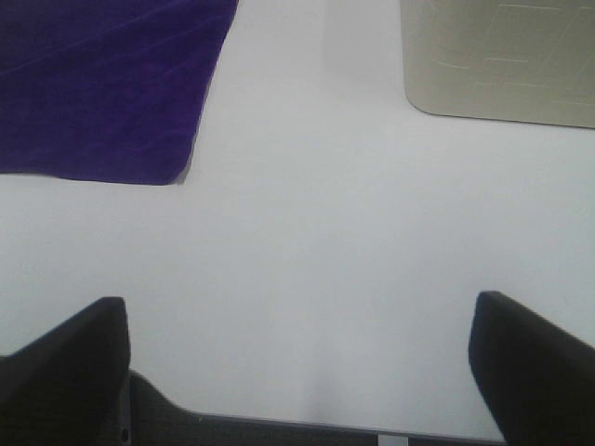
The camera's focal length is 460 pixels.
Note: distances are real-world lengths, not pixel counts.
I want to know how far pixel x=288, y=411 is from pixel x=473, y=388. A rough figure will do.

132 mm

Could you estimate how far pixel x=197, y=326 is from the camera? A rough figure will do.

351 mm

Depth-wise, pixel x=174, y=86 or pixel x=473, y=388: which comes first?

Pixel x=473, y=388

Depth to pixel x=574, y=92, please. A rough figure will do.

424 mm

